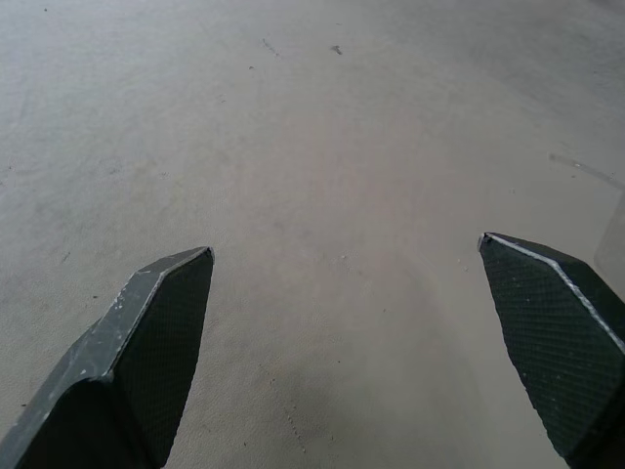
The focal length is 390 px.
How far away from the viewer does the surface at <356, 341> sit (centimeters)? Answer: 11.9 cm.
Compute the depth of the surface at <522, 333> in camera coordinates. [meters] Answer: 0.081 m.
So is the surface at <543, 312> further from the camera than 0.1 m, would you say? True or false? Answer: False.
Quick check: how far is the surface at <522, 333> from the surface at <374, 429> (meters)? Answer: 0.049 m.
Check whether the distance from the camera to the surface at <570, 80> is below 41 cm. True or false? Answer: True.
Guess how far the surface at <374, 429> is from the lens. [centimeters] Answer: 10.5 cm.
